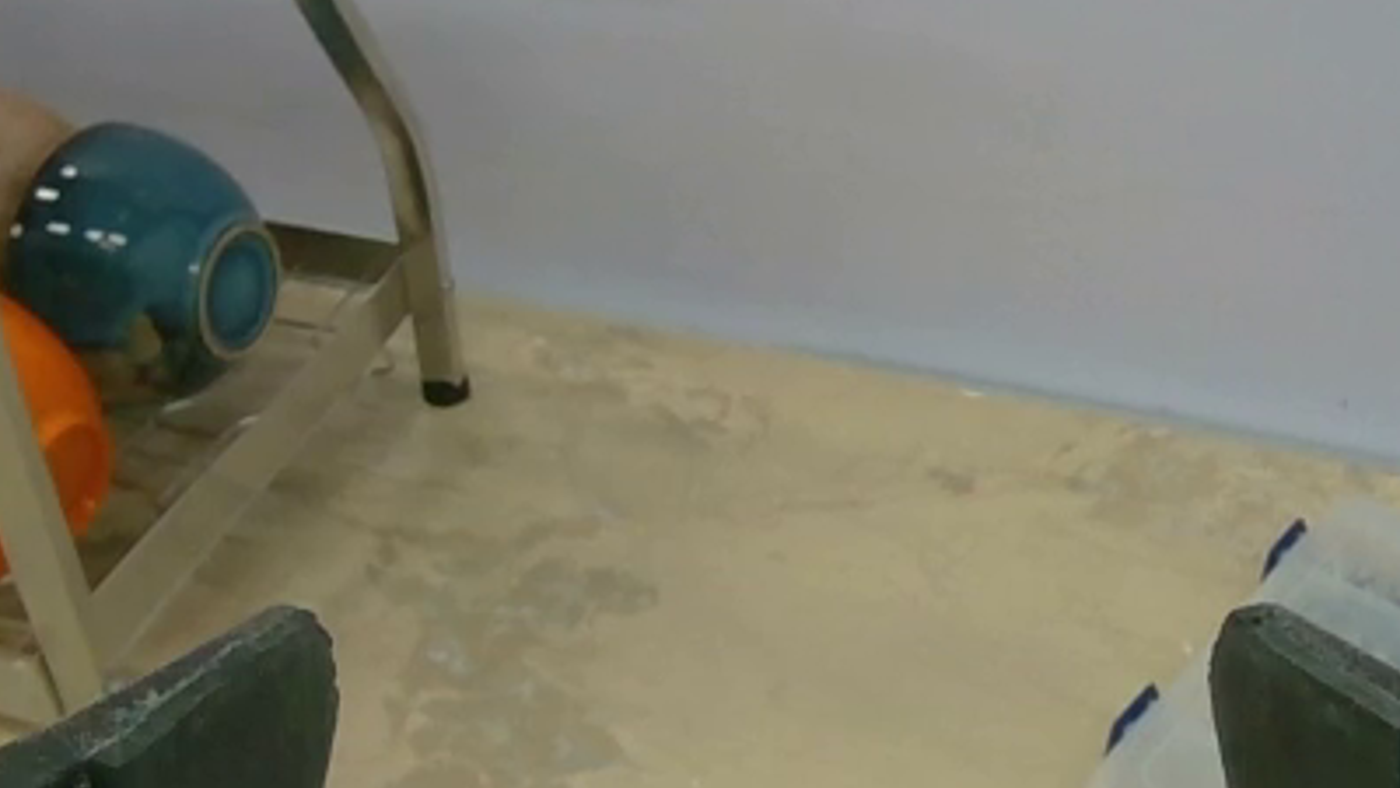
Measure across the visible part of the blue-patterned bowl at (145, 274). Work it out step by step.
Physical span ≈ 10.4 cm
Opposite edges: (50, 160), (233, 357)
Span in pixels = √((233 − 50)² + (357 − 160)²) = 269 px
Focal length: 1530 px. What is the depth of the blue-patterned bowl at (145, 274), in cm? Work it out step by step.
Distance = focal length × physical span ÷ span in pixels = 1530 × 10.4 ÷ 269 = 59.2 cm
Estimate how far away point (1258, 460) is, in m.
0.709
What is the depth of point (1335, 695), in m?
0.119
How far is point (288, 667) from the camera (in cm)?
13.6
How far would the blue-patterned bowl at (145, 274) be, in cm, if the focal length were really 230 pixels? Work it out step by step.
Distance = focal length × physical span ÷ span in pixels = 230 × 10.4 ÷ 269 = 8.9 cm
